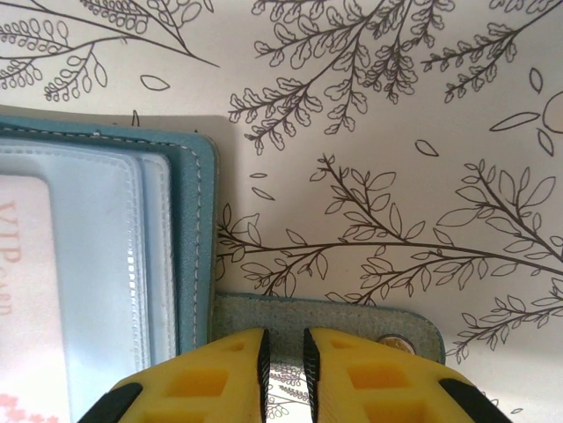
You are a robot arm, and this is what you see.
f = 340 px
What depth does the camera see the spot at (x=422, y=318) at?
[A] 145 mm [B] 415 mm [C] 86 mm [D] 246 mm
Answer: C
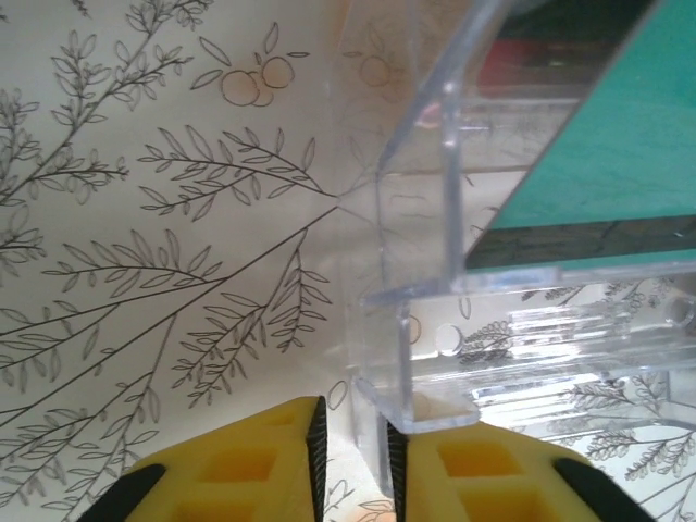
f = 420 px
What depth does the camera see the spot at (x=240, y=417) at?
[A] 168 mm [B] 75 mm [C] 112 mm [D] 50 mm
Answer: C
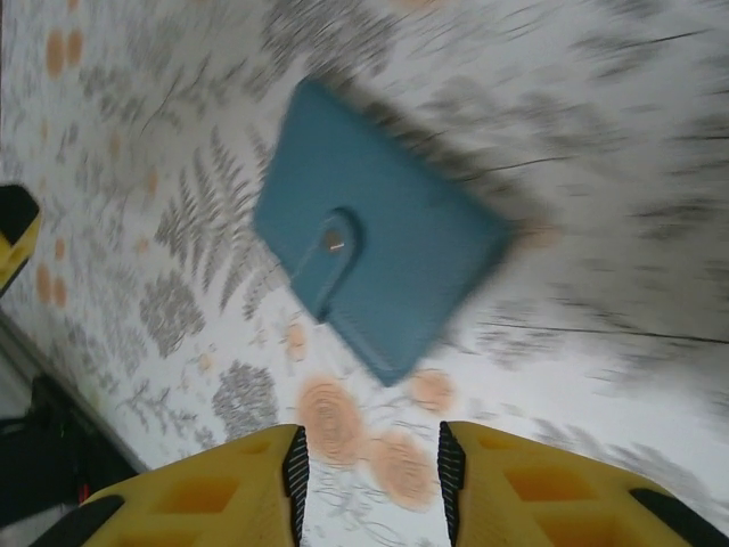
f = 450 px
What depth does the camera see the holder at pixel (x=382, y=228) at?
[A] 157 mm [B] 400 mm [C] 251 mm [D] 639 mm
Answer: A
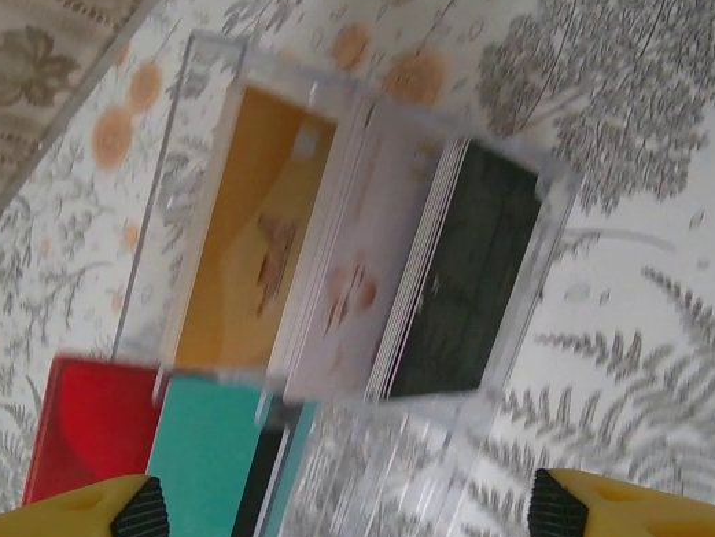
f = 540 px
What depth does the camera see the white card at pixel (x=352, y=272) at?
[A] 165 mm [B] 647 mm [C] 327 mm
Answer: A
